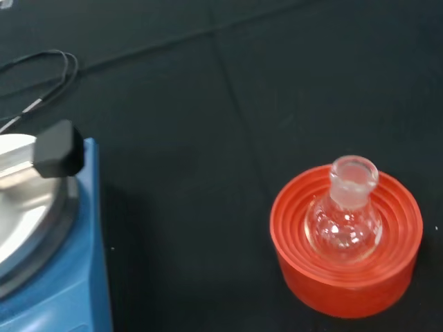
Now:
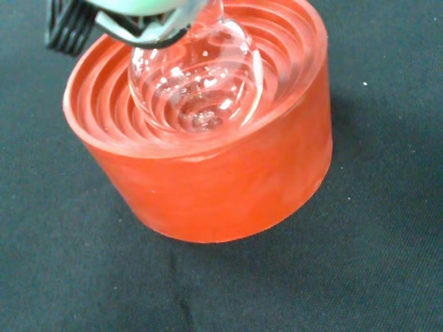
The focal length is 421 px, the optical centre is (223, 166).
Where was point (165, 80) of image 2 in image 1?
[327, 230]
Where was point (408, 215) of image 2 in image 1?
out of view
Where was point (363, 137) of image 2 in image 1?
[432, 266]
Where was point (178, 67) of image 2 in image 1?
[336, 226]
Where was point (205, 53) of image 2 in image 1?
[354, 222]
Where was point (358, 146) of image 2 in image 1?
[429, 272]
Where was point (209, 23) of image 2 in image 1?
[359, 209]
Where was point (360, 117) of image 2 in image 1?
[431, 251]
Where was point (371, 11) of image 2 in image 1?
out of view
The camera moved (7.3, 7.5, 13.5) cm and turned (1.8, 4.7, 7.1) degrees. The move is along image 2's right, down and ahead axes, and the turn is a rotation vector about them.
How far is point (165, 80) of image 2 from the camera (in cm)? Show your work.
In image 1: (327, 230)
Lens distortion: small
Corrected for the turn = (327, 230) rotated by (-1.8, -4.7, -7.1) degrees = (299, 231)
Disparity in y = 231 − 80 = 151 px
Pixels from centre = 231 − 166 = 65 px
Depth = (focal length × move down − pixels from centre × move ahead) / disparity = (421 × 7.5 − 65 × 13.5) / 151 = (3157.5 − 877.5) / 151 = 2280 / 151 = 15.1 cm
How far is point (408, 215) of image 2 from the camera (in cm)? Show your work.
In image 1: out of view, so can't triangulate
Depth by eye ≈ 14.7 cm
